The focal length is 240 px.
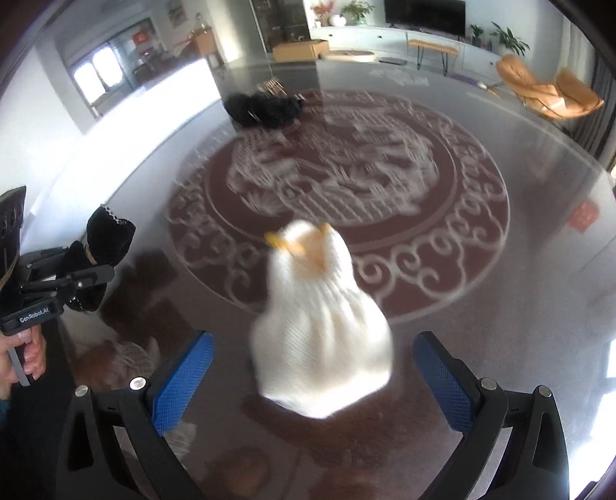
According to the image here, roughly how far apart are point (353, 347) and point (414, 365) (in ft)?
0.175

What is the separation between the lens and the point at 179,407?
69 mm

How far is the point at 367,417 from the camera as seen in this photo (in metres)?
0.107

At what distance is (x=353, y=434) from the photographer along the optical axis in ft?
0.338

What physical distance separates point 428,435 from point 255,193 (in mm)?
219

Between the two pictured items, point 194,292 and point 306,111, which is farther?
point 306,111

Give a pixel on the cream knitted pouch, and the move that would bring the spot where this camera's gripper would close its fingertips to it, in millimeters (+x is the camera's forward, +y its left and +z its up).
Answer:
(320, 339), offset (-37, -2, 6)

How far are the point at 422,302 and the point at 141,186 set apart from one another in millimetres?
354

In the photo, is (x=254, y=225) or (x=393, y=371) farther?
(x=254, y=225)

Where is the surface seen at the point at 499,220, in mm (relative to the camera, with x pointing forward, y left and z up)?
(147, -154, 36)

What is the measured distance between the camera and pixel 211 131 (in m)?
0.282

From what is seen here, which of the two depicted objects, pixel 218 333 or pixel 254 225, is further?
pixel 254 225

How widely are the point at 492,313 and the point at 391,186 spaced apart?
0.123 m

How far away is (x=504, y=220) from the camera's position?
146mm

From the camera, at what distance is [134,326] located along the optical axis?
155 mm

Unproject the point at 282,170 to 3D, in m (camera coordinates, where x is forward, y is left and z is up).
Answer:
(0.205, 0.028, 0.086)

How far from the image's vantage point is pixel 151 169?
0.893ft

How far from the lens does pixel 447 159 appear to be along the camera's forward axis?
185 mm
